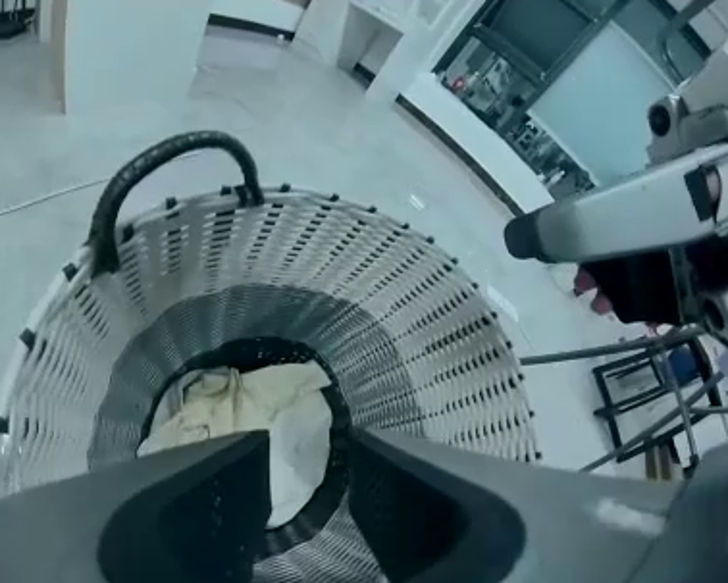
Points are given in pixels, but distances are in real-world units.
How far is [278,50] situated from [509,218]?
2319mm

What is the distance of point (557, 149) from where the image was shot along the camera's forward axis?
2452 mm

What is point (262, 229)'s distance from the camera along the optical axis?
241 millimetres

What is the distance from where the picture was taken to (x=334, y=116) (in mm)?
1480

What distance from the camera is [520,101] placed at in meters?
2.404

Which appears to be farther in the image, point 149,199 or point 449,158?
point 449,158

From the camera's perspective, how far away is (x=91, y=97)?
1.747ft

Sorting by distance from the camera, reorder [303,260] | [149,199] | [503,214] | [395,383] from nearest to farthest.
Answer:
[303,260] → [395,383] → [149,199] → [503,214]

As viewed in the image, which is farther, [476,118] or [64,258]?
[476,118]

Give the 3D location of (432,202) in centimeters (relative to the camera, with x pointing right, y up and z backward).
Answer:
(37.0, 46.5, -151.9)

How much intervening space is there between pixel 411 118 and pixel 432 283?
2733 mm

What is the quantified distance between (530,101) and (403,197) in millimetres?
2199

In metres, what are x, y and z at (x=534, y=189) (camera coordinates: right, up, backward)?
(1.542, 0.890, -2.421)

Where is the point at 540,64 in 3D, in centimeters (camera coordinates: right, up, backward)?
(171.7, 204.7, -215.1)

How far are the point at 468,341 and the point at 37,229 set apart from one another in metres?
0.804

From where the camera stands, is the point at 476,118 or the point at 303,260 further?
the point at 476,118

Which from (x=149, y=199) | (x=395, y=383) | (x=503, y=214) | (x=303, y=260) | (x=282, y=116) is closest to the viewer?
(x=303, y=260)

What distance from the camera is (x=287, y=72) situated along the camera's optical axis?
5.123ft

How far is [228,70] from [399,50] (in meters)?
1.422

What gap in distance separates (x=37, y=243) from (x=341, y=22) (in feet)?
8.877

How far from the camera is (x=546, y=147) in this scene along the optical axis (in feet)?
8.206

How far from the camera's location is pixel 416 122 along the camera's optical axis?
8.413ft

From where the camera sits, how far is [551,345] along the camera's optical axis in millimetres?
1503
